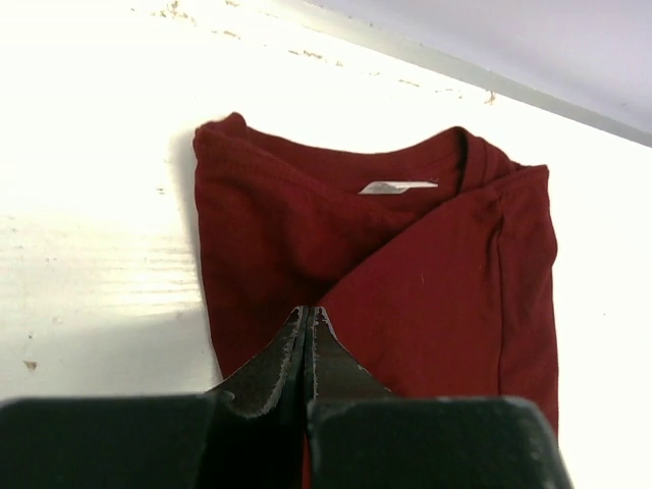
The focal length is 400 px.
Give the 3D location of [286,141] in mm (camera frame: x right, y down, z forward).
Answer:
(-23, -54, 200)

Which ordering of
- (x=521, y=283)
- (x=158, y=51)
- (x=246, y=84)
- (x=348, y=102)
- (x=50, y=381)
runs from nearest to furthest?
(x=50, y=381), (x=158, y=51), (x=246, y=84), (x=348, y=102), (x=521, y=283)

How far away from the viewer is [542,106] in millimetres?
349

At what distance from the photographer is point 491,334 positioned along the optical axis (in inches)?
10.48

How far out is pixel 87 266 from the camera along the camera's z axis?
0.502 ft

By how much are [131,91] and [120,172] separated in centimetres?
3.6

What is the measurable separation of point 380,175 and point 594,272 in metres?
0.271

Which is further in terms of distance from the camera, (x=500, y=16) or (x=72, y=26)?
(x=500, y=16)

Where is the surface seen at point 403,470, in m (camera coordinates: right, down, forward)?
(0.005, 0.017, 0.030)

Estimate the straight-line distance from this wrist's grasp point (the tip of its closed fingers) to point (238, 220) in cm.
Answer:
5.8

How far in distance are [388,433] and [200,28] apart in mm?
204

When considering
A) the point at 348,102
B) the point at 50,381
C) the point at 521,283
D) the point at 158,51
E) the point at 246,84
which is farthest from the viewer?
the point at 521,283

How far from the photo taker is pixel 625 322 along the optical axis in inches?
15.82

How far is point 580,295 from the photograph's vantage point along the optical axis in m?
0.356

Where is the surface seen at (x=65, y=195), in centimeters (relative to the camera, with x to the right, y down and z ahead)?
(-10.3, -2.0, 15.1)

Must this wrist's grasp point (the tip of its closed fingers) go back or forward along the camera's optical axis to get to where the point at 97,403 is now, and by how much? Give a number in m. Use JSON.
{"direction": "back", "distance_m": 0.115}

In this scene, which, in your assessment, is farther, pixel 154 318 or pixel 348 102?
pixel 348 102

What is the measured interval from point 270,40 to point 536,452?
21.9cm

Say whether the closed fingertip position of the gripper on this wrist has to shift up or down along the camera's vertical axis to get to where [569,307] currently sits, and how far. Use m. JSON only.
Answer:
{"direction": "down", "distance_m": 0.027}

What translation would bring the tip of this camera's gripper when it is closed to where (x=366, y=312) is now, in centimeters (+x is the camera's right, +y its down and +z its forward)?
(2.6, 1.0, 6.3)

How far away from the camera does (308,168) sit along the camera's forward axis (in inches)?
8.09

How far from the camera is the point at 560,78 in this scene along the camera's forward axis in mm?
334

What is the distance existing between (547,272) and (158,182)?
24.7 cm

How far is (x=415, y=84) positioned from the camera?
0.260 m

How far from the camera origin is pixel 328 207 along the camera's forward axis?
7.99 inches

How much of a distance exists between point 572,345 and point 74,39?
399mm

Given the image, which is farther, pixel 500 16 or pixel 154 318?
pixel 500 16
